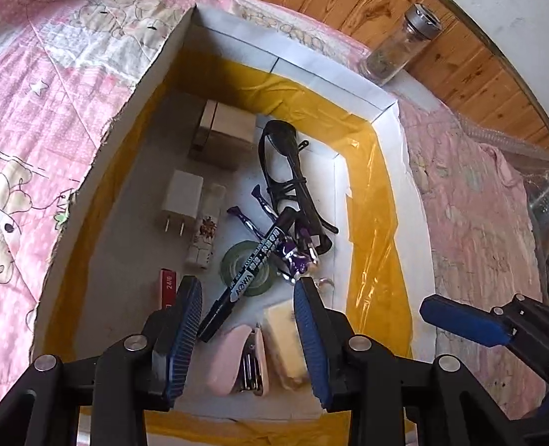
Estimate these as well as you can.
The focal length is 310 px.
- The spot at pixel (x=216, y=247) — depth? Measure in cm.
- 26.9 cm.
- Out of the pink stapler located at (x=235, y=359) and the black marker located at (x=247, y=274), which is closer in?
- The pink stapler.
- Would you say the spot at pixel (x=310, y=248) lies more than 50 cm from where the camera is? Reply YES or NO.
- NO.
- Can you tell how far the spot at pixel (x=163, y=62) is from the camera? Measure in cm.
- 19.1 cm.
- Distance of the spot at pixel (x=214, y=122) from the lens? Measure in cm.
- 26.1 cm.
- Estimate the camera's range to the spot at pixel (x=370, y=136). Measure in cm.
- 31.9 cm.
- From the camera, how far is the spot at pixel (x=209, y=293)? Measure in cm.
- 24.9 cm.
